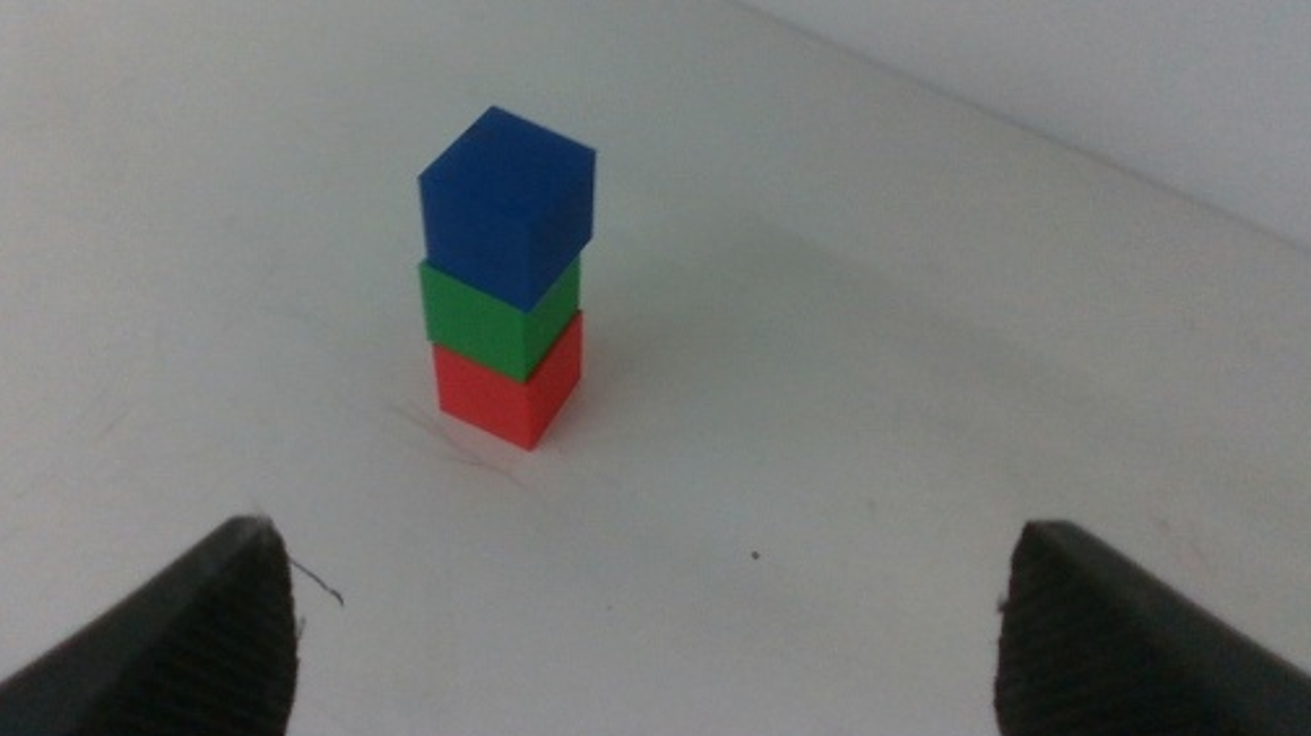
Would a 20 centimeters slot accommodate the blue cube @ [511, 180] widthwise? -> Yes
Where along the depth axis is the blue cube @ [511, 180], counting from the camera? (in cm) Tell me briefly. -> That's 45.4 centimeters.
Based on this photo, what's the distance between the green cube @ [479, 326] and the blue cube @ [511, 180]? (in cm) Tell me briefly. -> approx 7.1 centimeters
